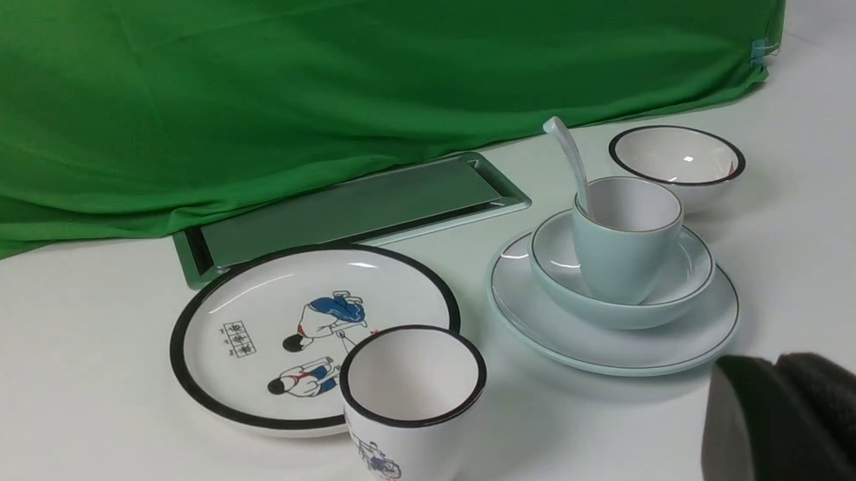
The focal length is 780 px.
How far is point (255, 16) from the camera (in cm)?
64.6
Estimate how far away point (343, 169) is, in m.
0.73
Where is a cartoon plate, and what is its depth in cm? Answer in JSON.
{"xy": [272, 324], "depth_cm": 55.8}
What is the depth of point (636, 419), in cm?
49.1
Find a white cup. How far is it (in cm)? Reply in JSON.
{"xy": [415, 368], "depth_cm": 44.9}
